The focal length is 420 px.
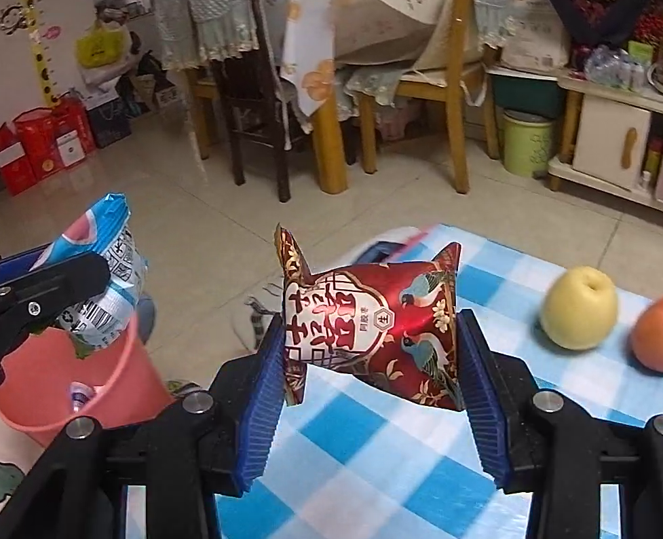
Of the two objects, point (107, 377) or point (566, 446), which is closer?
point (566, 446)

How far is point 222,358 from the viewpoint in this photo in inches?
41.13

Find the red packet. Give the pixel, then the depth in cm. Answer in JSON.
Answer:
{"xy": [380, 330], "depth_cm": 10.9}

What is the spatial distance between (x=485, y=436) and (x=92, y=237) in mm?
152

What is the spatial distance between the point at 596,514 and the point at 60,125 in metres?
3.252

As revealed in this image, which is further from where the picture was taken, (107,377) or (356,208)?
(356,208)

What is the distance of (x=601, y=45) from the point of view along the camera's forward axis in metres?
1.009

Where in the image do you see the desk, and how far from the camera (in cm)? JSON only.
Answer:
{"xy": [380, 506], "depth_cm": 28.7}

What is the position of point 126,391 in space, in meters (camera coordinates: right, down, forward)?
(-0.208, 0.128, 0.374)

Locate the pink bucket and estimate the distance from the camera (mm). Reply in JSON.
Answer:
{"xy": [60, 378], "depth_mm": 488}

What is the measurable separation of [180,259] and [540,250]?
120.7cm

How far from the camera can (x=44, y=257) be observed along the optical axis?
145 mm

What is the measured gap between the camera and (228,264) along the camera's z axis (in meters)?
1.359

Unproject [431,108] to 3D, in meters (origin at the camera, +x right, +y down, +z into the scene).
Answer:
(0.485, -0.779, 1.880)

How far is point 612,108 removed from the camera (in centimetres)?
103.5

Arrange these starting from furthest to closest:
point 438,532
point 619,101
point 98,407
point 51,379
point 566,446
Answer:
point 619,101 > point 51,379 > point 98,407 > point 438,532 > point 566,446

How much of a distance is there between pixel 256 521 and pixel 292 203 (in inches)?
54.79

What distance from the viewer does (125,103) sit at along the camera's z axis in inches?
113.18

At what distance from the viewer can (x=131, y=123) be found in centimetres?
305.4

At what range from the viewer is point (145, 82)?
299.6cm
